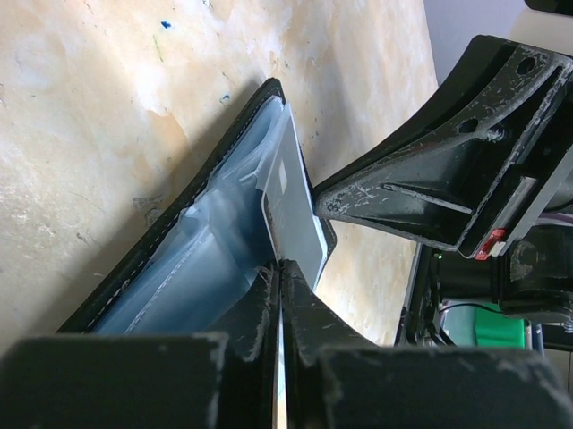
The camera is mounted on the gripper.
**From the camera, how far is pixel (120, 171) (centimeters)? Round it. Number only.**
11

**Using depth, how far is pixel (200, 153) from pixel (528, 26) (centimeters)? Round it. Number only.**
17

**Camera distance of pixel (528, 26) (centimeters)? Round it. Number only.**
19

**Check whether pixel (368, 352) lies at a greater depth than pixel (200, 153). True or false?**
false

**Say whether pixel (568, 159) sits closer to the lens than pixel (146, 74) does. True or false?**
false

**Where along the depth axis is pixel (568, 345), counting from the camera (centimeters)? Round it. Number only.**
309

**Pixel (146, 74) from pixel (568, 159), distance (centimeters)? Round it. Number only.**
18

